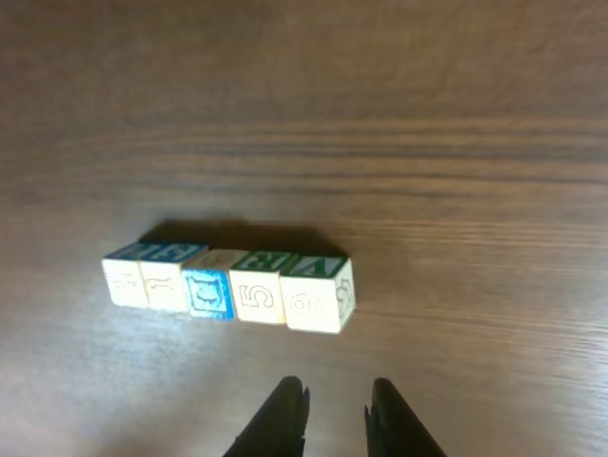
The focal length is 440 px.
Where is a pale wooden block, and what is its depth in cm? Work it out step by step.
Position in the image: (164, 262)
Edges: (172, 244), (172, 310)
Apparent size = 310 - 244 = 66 px
Actual size ≈ 4.0 cm
Depth = focal length × actual size / apparent size = 440 × 4.0 / 66 = 26.7 cm
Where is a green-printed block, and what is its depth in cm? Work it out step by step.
Position in the image: (312, 267)
Edges: (285, 267), (342, 267)
Apparent size = 342 - 285 = 57 px
Actual size ≈ 3.0 cm
Depth = focal length × actual size / apparent size = 440 × 3.0 / 57 = 23.2 cm
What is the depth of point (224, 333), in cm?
28.8
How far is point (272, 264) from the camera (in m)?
0.233
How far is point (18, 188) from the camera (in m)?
0.313
